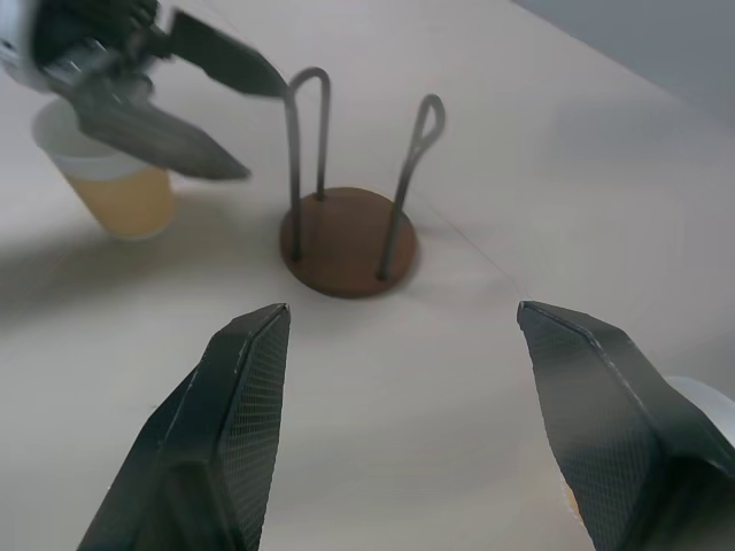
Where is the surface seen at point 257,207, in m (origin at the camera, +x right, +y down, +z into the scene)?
(-0.083, -0.055, 0.361)

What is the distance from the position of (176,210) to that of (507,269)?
10.41 inches

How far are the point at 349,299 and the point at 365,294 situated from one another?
0.01 m

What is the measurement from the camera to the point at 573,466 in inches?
3.04

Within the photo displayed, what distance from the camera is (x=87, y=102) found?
192 mm

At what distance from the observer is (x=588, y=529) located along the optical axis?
0.07 m

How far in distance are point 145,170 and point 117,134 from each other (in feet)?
0.31

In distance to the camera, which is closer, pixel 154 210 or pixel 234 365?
pixel 234 365

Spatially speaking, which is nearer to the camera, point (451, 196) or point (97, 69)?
point (97, 69)

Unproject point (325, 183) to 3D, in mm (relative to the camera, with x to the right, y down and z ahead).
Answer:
(-31, -78, 383)

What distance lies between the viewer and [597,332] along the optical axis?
0.249 ft

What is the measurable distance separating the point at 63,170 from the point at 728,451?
32.2cm

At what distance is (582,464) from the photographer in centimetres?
7.4

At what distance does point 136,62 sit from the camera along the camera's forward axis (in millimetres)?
217

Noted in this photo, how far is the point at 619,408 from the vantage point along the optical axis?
0.07 meters

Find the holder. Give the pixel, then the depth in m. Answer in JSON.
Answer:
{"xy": [345, 237], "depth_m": 0.349}

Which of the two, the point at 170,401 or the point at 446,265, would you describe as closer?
the point at 170,401

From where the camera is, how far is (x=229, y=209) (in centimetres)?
35.8
